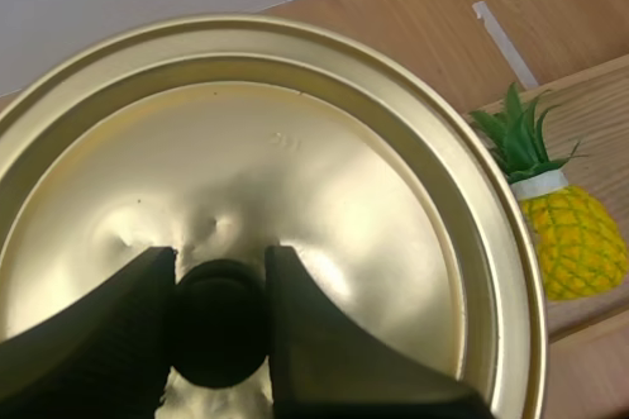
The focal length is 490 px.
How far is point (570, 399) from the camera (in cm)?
30.2
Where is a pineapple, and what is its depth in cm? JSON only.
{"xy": [581, 244], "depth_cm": 27.1}
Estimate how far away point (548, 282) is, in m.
0.281
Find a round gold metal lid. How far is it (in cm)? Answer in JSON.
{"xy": [211, 137], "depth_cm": 15.4}
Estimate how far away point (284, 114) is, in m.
0.156
